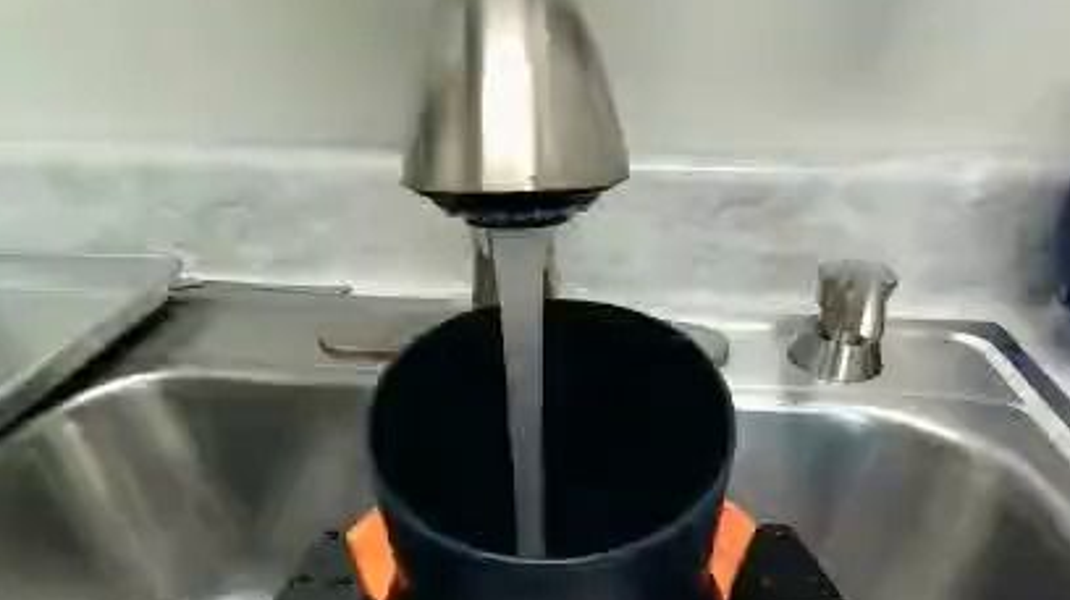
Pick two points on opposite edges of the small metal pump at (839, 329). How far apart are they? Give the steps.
Actual size ≈ 6.9 cm
Endpoints: (831, 381), (851, 259)
Size in pixels = √((851 − 831)² + (381 − 259)²) = 124 px
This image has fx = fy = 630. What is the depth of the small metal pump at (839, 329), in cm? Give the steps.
Depth = focal length × actual size / size in pixels = 630 × 6.9 / 124 = 35.1 cm
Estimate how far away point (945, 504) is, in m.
0.331
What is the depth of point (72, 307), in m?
0.447
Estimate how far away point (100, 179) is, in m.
0.464
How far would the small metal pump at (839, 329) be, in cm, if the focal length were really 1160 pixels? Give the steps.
Depth = focal length × actual size / size in pixels = 1160 × 6.9 / 124 = 64.5 cm
